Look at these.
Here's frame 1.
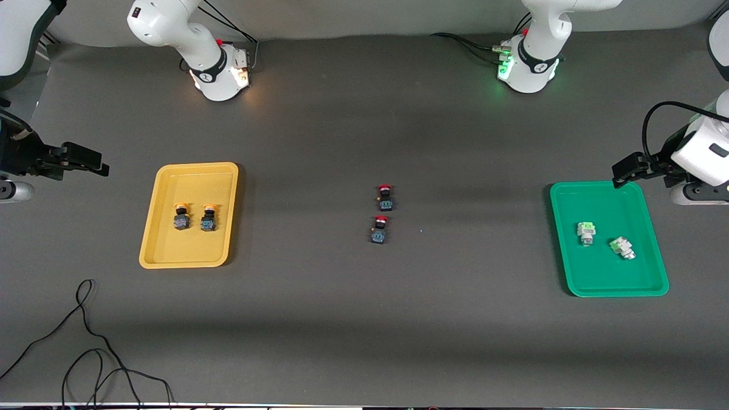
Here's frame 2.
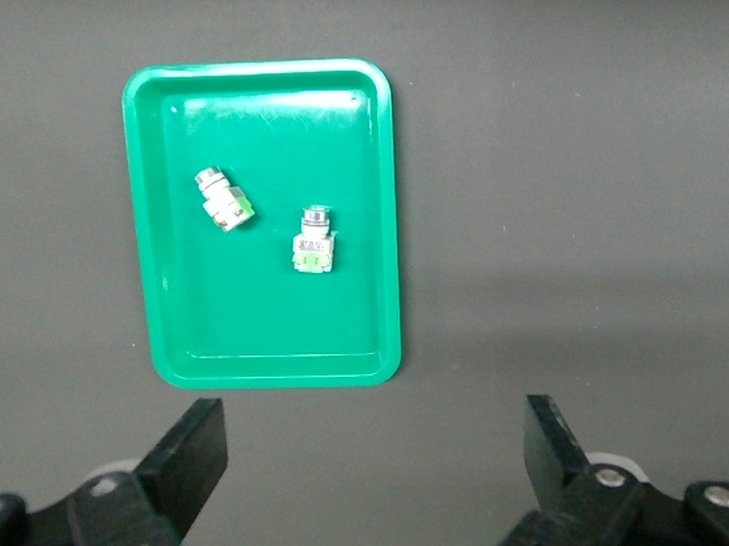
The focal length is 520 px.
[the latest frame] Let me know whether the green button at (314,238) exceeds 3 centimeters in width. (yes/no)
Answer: Yes
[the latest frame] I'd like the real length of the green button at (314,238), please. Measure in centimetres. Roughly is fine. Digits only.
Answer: 7
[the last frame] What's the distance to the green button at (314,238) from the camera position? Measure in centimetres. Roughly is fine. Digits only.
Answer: 52
